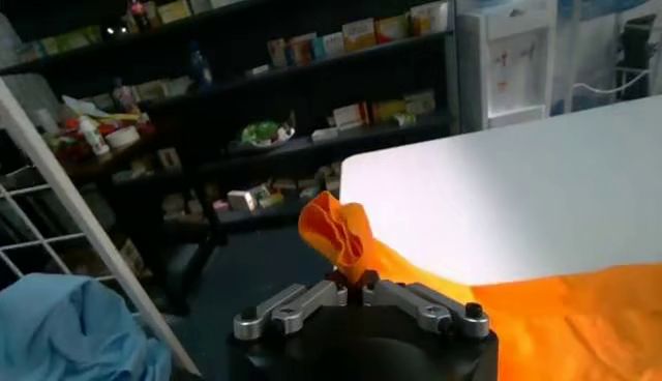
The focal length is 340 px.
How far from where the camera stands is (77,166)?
1.234m

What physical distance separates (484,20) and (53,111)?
2.343 meters

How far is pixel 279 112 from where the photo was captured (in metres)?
1.913

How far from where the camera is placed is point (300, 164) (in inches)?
81.79

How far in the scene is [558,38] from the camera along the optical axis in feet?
4.884

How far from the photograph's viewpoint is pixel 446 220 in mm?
426

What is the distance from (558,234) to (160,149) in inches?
77.76

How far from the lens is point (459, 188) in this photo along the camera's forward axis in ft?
1.559

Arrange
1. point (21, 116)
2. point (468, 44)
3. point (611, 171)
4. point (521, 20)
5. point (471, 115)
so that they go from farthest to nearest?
1. point (471, 115)
2. point (468, 44)
3. point (521, 20)
4. point (611, 171)
5. point (21, 116)

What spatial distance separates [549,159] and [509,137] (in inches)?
3.95

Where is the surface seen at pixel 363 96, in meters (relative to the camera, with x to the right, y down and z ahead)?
(0.159, -0.522, 1.834)

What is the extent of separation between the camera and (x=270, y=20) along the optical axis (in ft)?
5.563

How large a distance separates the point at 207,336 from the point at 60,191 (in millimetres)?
1401

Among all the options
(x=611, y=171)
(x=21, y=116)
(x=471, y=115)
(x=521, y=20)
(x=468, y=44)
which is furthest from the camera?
(x=471, y=115)

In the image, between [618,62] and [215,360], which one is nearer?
[215,360]

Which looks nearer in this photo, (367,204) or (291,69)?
(367,204)

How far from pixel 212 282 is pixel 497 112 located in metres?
1.640

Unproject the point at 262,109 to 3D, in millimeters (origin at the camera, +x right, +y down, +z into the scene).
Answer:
(-404, -474, 1909)

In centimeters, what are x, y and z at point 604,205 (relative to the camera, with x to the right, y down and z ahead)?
(30.5, 1.3, 37.9)

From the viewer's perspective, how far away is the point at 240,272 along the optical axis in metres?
1.814

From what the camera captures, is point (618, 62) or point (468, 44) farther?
point (618, 62)

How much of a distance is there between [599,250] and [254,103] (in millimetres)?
1805

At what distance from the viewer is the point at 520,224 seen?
386 mm
